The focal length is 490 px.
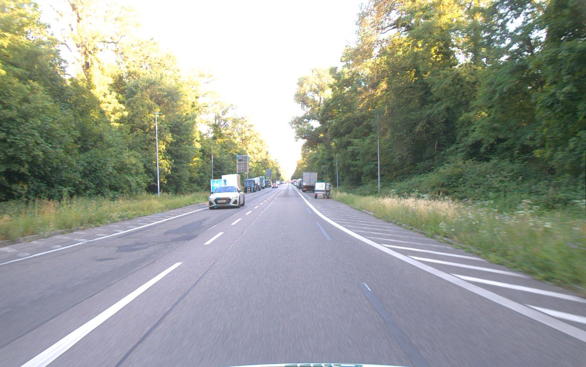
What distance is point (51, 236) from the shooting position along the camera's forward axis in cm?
1722

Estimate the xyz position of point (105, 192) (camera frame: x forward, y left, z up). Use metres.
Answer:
(36.74, 14.34, -0.82)

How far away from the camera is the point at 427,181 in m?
30.8

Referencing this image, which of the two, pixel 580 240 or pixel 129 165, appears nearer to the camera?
pixel 580 240

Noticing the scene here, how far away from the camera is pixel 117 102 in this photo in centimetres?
5041

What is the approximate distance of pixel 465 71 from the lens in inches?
1453

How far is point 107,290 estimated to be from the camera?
7.17 m

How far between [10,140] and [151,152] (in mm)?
31872

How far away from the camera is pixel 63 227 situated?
18802 mm

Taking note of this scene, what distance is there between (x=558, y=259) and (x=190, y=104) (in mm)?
62532

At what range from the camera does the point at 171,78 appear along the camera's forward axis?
68.7 metres

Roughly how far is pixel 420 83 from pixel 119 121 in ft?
104

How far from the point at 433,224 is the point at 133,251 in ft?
29.1

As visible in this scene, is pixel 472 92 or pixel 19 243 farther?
pixel 472 92

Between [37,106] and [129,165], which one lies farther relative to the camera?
[129,165]

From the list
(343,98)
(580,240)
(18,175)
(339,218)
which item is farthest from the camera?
(343,98)

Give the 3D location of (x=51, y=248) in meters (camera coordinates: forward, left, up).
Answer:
(13.39, 6.69, -1.75)

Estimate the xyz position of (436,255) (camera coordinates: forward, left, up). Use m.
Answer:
(10.63, -3.00, -1.53)

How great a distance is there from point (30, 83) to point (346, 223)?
20803 millimetres

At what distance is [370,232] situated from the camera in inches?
614

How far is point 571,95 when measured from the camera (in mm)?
18761

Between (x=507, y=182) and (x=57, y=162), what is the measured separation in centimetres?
2203

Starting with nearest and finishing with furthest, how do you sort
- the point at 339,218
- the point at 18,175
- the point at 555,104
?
the point at 555,104 → the point at 339,218 → the point at 18,175
